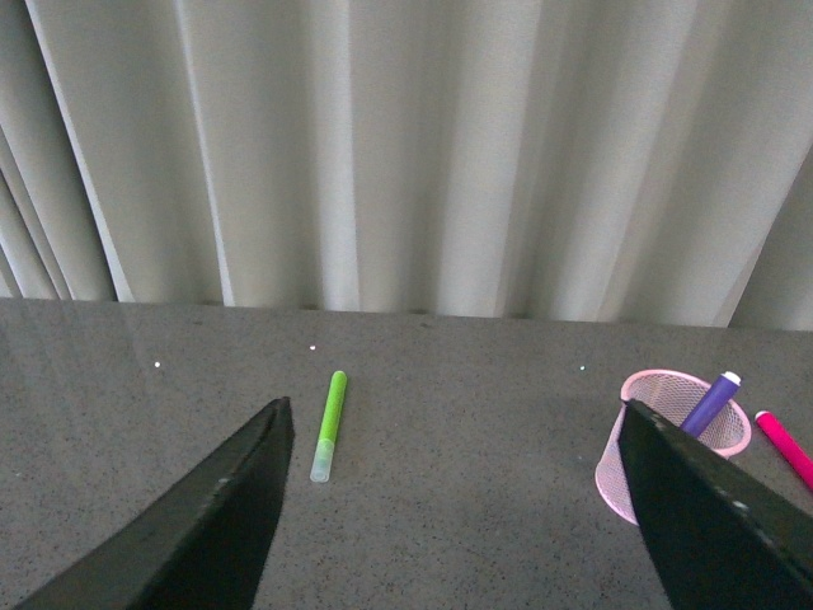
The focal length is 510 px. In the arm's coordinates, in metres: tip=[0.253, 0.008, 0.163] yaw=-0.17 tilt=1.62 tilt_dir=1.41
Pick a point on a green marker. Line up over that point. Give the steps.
Green marker: pixel (320, 473)
Where the gripper would land: below the image
Error right in the image ≈ -0.072 m
Error up in the image ≈ 0.233 m
Image right, in the arm's axes = (cos(yaw), sin(yaw)) = (cos(-0.17), sin(-0.17)) = (0.986, -0.169)
Image up, in the arm's axes = (-sin(yaw), cos(yaw)) = (0.169, 0.986)
Move = error right · image right + error up · image up = -0.072 · (0.986, -0.169) + 0.233 · (0.169, 0.986) = (-0.032, 0.242) m
New position = tip + move = (0.253, 0.008) + (-0.032, 0.242) = (0.221, 0.250) m
Length of the move = √((-0.032)² + 0.242²) = 0.244 m
Lined up to begin with (within 0.02 m)? 0.244 ≥ 0.02, so no
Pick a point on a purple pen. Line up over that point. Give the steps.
Purple pen: pixel (724, 388)
Where the gripper would land: below the image
Error right in the image ≈ 0.237 m
Error up in the image ≈ 0.231 m
Image right, in the arm's axes = (cos(yaw), sin(yaw)) = (cos(-0.17), sin(-0.17)) = (0.986, -0.169)
Image up, in the arm's axes = (-sin(yaw), cos(yaw)) = (0.169, 0.986)
Move = error right · image right + error up · image up = 0.237 · (0.986, -0.169) + 0.231 · (0.169, 0.986) = (0.273, 0.188) m
New position = tip + move = (0.253, 0.008) + (0.273, 0.188) = (0.526, 0.196) m
Length of the move = √(0.273² + 0.188²) = 0.331 m
Lined up to begin with (within 0.02 m)? 0.331 ≥ 0.02, so no
